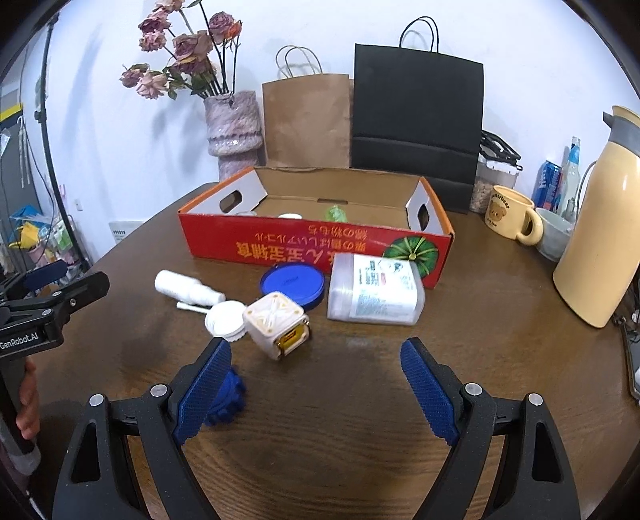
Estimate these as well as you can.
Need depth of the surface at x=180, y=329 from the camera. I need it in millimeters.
216 mm
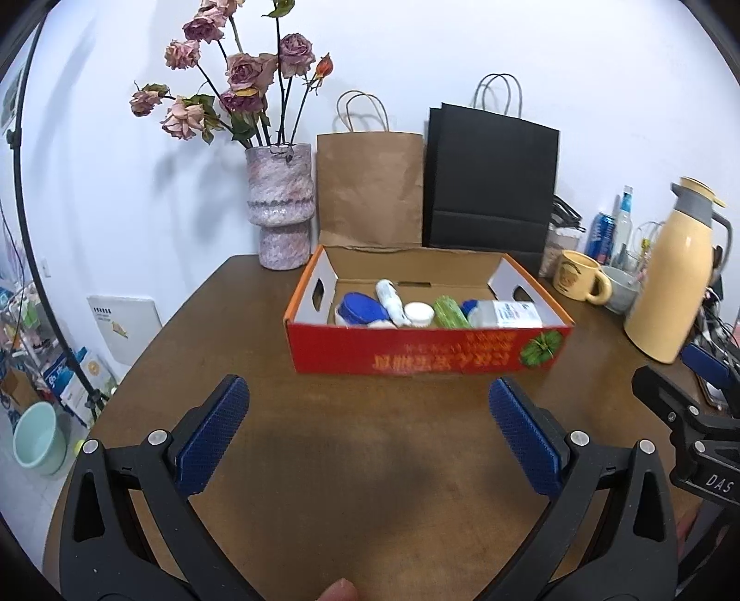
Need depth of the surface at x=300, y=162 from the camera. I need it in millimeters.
450 mm
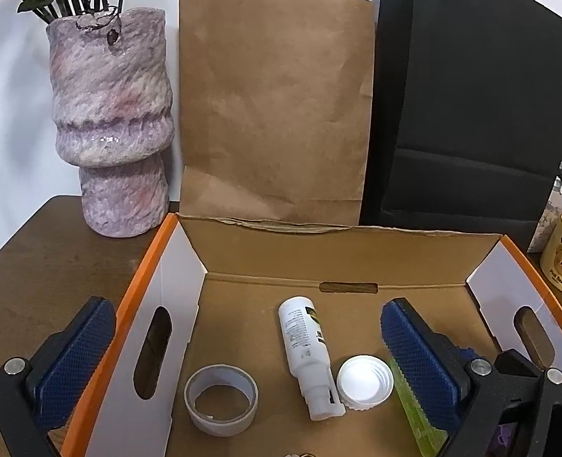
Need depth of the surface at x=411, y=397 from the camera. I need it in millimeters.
178 mm
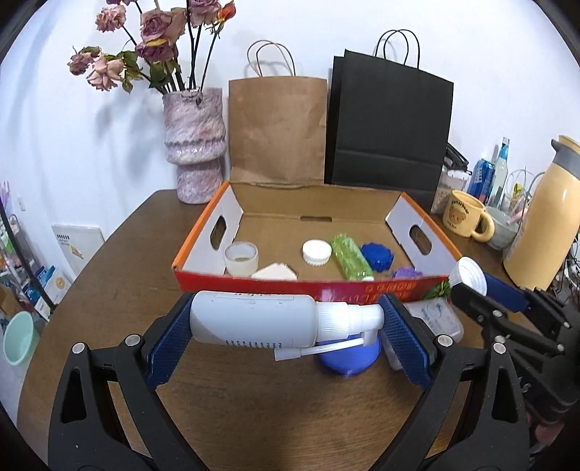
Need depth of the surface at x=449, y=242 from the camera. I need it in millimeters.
242 mm
